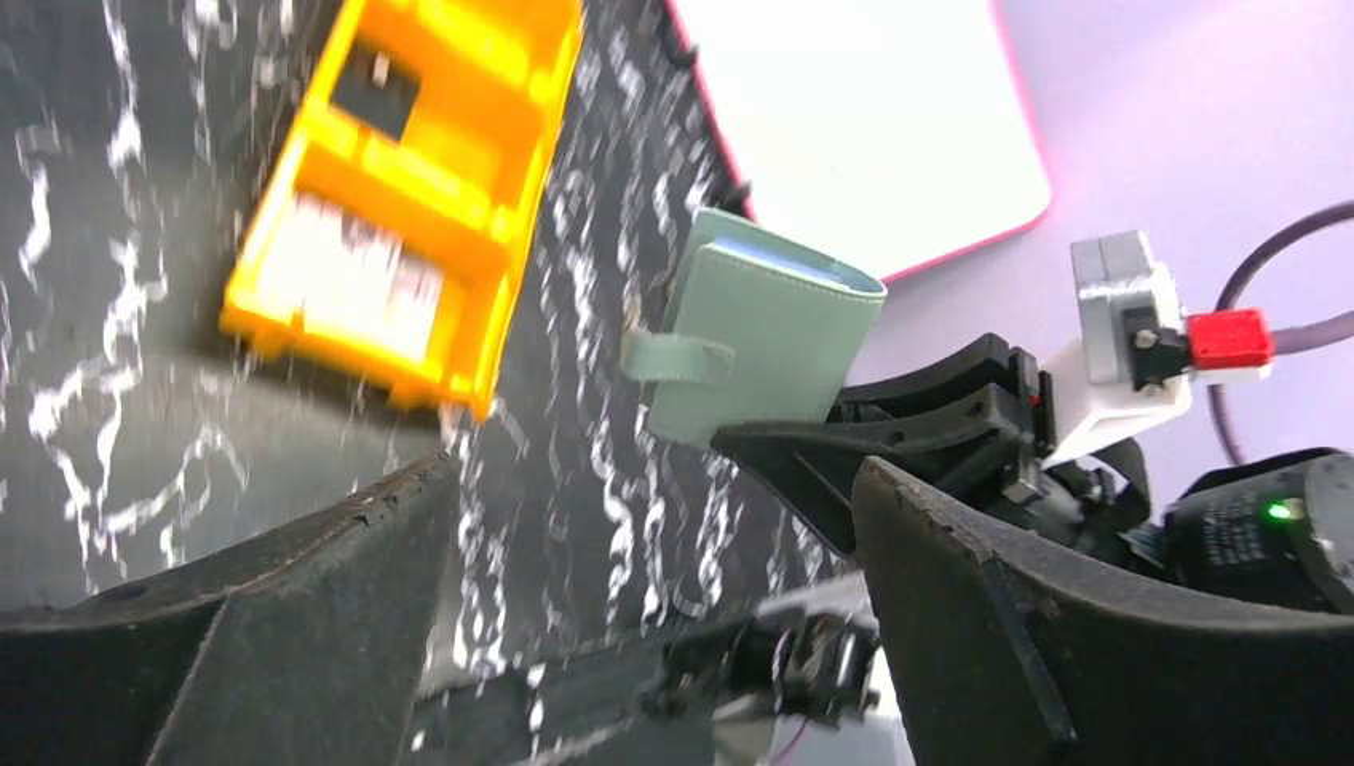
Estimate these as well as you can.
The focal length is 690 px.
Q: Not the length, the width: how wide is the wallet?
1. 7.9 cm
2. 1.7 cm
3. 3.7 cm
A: 1
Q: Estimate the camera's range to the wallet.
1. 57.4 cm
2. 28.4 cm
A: 2
